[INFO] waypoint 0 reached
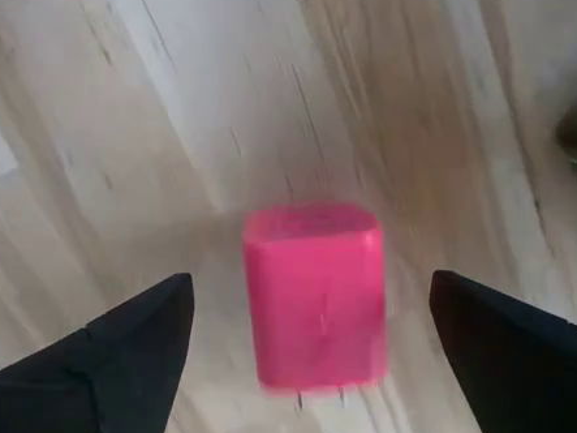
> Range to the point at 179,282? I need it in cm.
Its depth is about 9.7 cm.
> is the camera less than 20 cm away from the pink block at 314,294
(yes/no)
Yes
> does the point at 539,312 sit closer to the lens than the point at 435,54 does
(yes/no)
Yes
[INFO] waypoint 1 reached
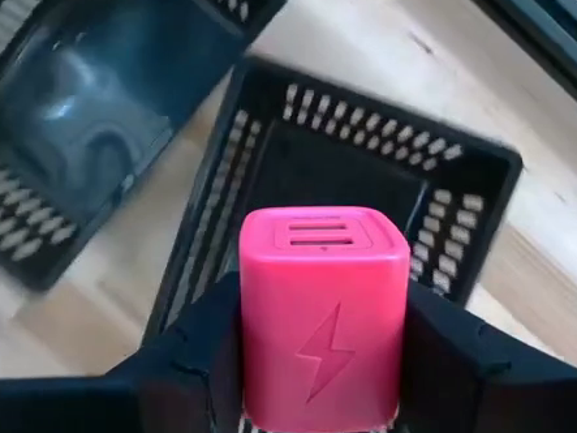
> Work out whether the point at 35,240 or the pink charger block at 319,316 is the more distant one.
The point at 35,240 is further away.
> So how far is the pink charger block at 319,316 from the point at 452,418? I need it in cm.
It's about 2.7 cm.
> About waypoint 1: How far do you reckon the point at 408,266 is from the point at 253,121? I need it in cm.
I get 12.0 cm.
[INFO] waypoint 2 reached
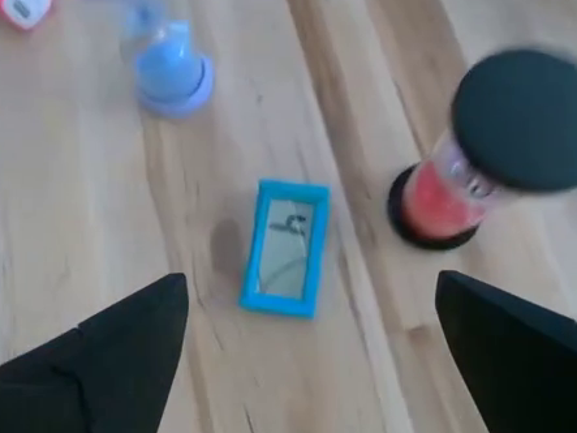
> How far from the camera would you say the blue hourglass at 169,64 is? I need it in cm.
Its depth is about 20.5 cm.
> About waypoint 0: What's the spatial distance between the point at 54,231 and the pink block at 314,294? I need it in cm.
~8.2 cm
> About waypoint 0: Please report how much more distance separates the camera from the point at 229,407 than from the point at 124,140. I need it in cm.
2.5 cm farther.
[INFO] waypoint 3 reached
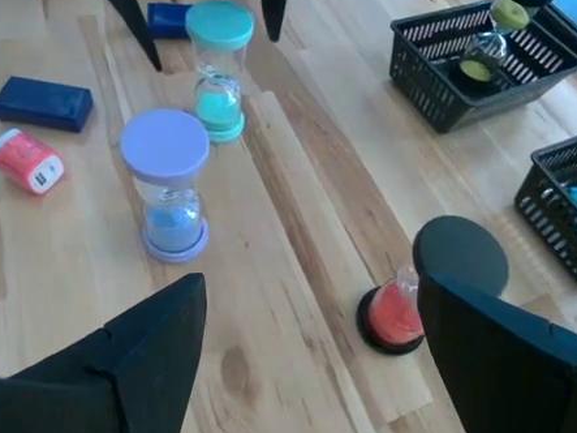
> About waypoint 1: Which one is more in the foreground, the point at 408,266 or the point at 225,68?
I'd say the point at 408,266.
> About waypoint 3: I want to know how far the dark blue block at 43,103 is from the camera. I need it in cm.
The depth is 31.4 cm.
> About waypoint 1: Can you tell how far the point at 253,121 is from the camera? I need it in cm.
Roughly 18.0 cm from the viewpoint.
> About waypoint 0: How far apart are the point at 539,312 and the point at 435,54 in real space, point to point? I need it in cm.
Close to 7.3 cm.
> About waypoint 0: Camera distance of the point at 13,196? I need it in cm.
Estimated at 12.1 cm.
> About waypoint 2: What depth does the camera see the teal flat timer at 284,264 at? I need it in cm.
Depth: 20.0 cm.
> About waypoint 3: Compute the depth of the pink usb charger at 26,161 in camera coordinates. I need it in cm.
The pink usb charger at 26,161 sits about 27.4 cm away.
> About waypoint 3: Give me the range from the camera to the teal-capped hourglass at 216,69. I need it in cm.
29.7 cm or so.
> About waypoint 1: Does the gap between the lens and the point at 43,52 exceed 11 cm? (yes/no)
Yes
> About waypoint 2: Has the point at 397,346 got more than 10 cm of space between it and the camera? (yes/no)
Yes
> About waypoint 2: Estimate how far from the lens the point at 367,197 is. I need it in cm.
I'd estimate 22.0 cm.
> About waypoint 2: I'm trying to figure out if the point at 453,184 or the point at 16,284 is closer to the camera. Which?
The closer one is the point at 453,184.
